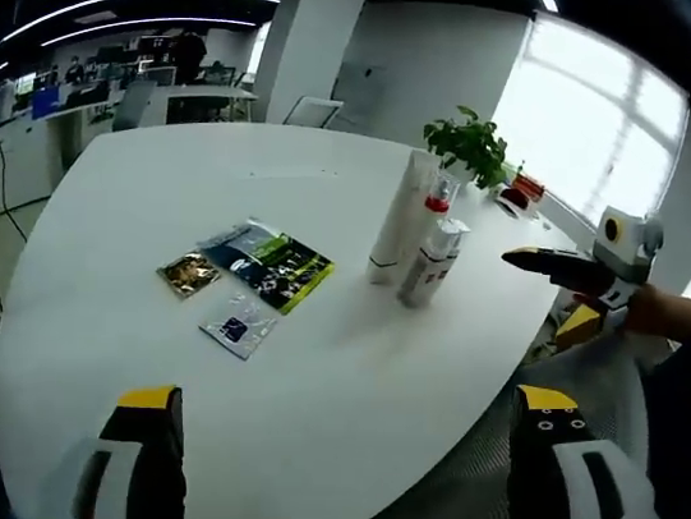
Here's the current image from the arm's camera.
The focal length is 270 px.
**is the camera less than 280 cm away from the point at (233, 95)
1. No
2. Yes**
2

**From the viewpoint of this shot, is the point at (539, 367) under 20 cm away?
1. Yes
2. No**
2

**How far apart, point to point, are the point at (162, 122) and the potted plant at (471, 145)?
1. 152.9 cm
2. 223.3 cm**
2

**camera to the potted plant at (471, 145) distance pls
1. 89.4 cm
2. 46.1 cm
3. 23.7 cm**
1

